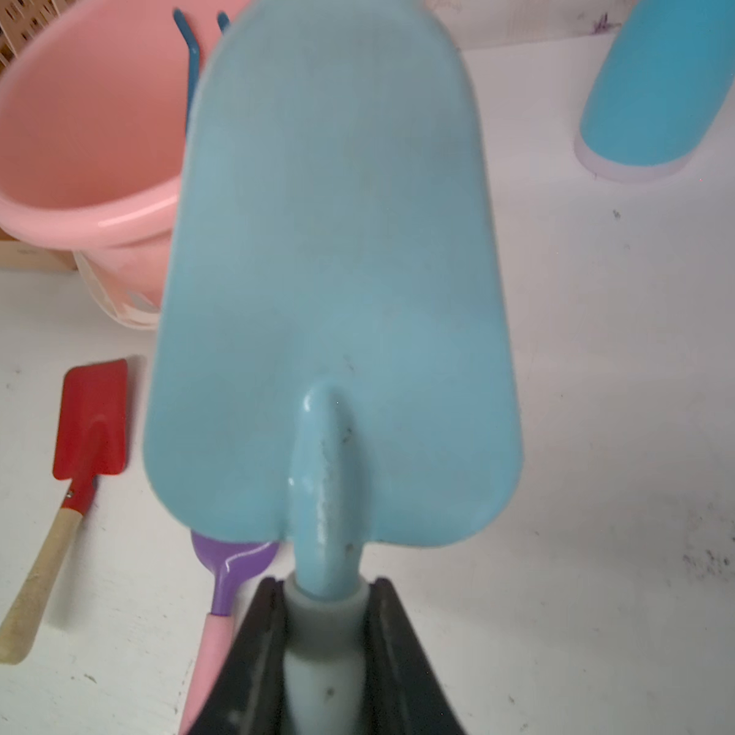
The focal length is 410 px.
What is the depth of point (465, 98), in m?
0.072
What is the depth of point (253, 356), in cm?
8.2
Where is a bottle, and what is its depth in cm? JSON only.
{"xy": [675, 57], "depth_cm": 26.9}
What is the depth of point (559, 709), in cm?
21.1
